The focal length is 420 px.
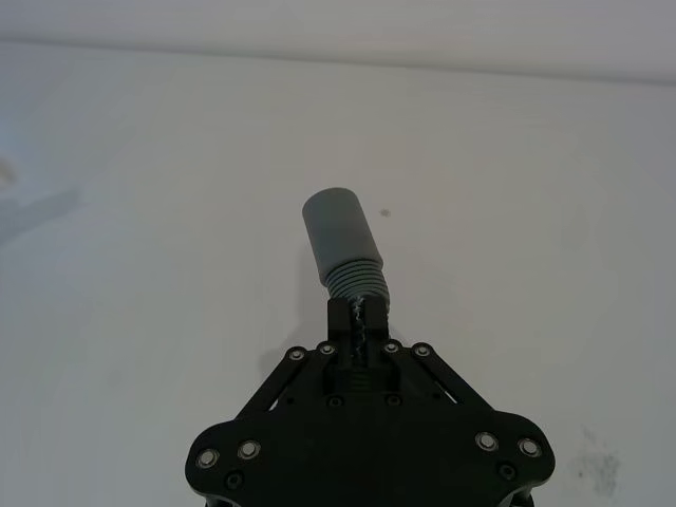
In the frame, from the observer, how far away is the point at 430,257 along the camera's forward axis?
0.813 feet

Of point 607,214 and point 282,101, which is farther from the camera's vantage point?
point 282,101

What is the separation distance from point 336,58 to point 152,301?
24.3 cm

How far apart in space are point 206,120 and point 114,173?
81mm

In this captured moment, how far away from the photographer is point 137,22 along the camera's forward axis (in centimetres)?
38.4

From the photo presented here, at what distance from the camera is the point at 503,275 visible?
23.8 cm

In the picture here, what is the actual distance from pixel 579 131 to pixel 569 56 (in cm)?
6.1

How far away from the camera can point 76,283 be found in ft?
0.88

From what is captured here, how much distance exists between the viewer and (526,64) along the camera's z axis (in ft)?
1.01

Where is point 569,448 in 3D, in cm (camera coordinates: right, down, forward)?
(10.7, 9.1, 19.1)

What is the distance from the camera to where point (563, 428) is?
0.20 m

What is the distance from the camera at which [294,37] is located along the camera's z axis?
0.34m

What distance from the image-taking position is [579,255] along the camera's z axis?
0.785ft

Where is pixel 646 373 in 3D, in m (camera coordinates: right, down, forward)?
(0.153, 0.060, 0.204)

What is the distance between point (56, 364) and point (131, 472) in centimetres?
8.4

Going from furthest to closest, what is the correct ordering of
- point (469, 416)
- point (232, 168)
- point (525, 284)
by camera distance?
1. point (232, 168)
2. point (525, 284)
3. point (469, 416)

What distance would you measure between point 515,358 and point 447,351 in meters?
0.04

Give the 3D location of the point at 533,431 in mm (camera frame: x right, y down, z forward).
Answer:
(49, 45, 105)

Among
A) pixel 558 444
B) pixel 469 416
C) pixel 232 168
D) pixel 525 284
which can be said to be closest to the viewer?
pixel 469 416

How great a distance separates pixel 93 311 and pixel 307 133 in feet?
0.61

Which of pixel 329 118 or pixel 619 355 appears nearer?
pixel 619 355

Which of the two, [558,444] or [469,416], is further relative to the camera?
[558,444]

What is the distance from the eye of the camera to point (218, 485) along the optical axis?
0.09 m
